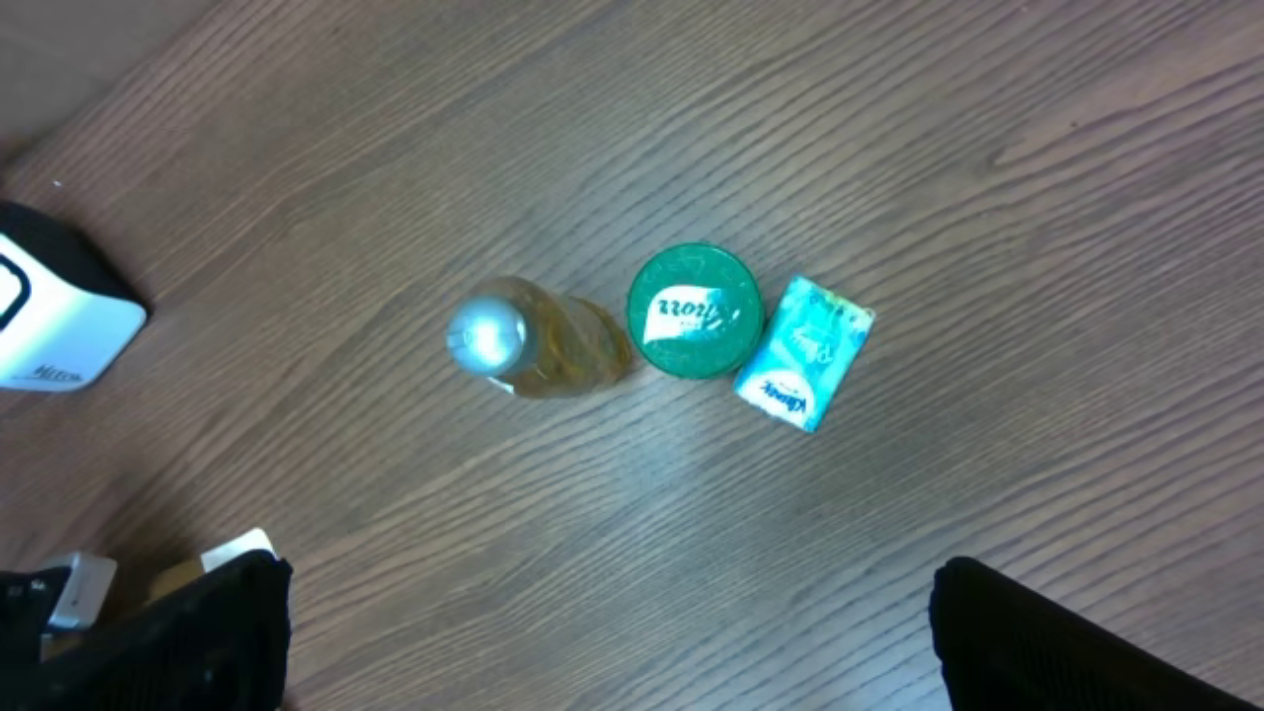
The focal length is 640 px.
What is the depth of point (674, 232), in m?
0.389
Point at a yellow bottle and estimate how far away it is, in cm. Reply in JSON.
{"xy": [534, 338], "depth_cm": 24.0}
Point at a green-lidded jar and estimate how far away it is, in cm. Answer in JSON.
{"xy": [696, 305], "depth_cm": 29.7}
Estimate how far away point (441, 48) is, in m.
0.418
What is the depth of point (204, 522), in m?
0.448
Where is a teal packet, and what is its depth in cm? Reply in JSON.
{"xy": [792, 374], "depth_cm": 34.7}
